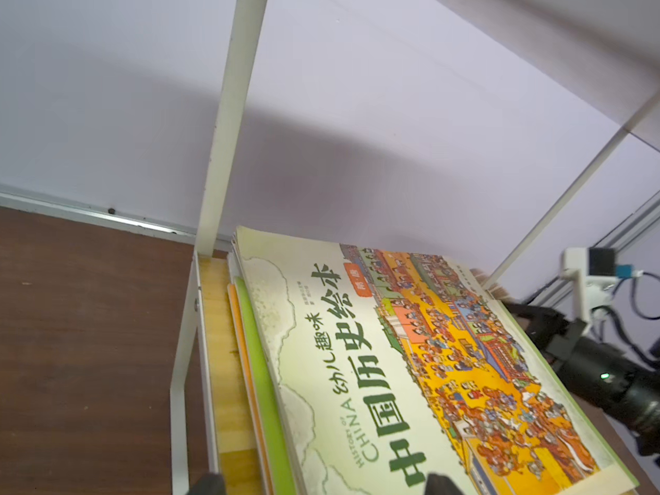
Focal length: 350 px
How do the point at <416, 315> and the point at <59, 139> compare, which is closer to the camera?
the point at <416, 315>
How do the point at <4, 466> and the point at <462, 181> compare, which is closer to the camera?
the point at <4, 466>
Where along the depth axis is the point at <439, 315>, counting from the camera?
0.254 metres
How far away does the point at <155, 491> sit from the point where this was shot?
0.252 metres
How far is the point at <156, 451> from where the picture was taken?
0.271 metres
Checking: how far is the point at <155, 491> from the point at <59, 139>?
0.348 metres
